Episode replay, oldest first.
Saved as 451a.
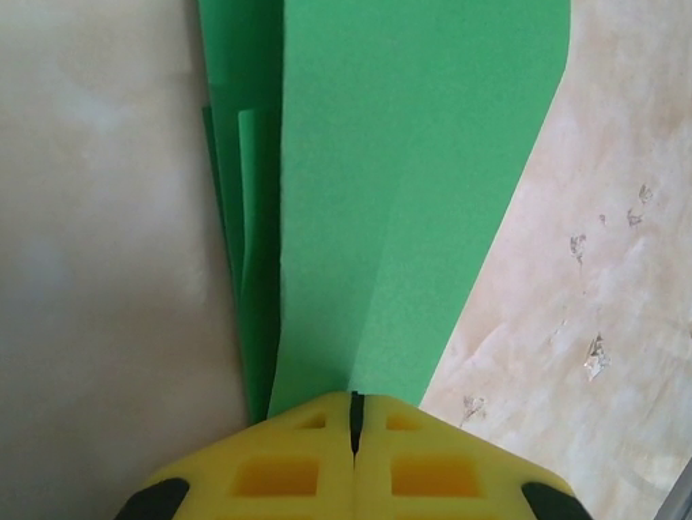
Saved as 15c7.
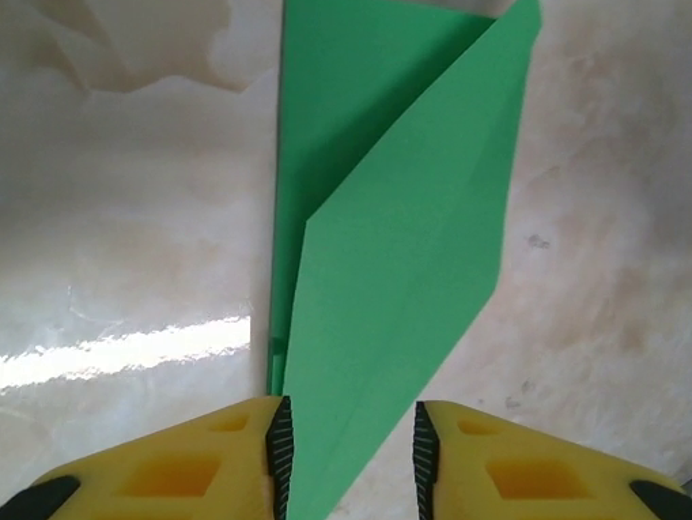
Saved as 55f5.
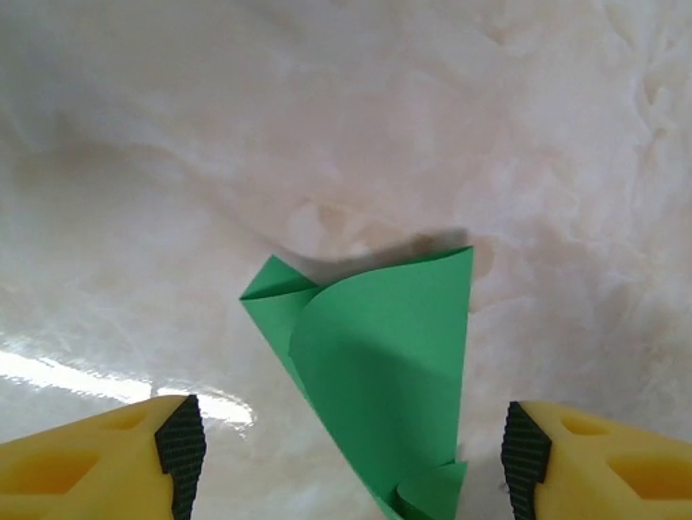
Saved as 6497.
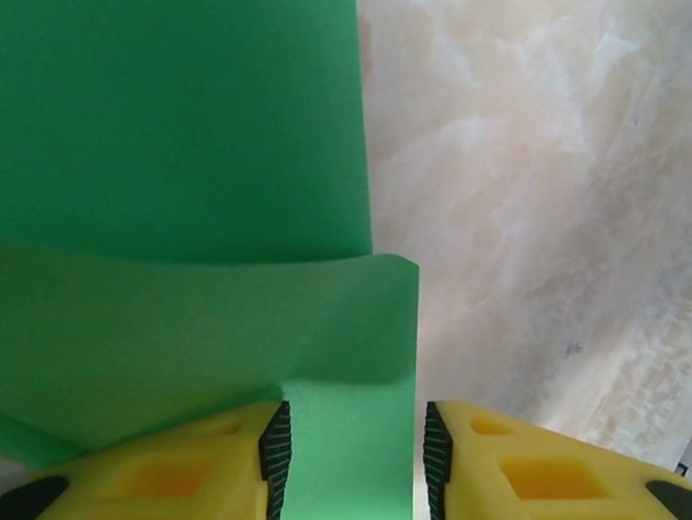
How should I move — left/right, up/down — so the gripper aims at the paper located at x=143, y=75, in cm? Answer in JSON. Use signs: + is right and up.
{"right_cm": -2.3, "up_cm": 6.1}
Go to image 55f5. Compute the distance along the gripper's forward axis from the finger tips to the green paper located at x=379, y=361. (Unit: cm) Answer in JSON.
{"answer_cm": 7.3}
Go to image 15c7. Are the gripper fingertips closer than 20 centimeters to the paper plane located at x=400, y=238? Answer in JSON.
{"answer": true}
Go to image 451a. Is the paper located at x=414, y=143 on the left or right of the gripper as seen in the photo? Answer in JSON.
{"answer": "right"}
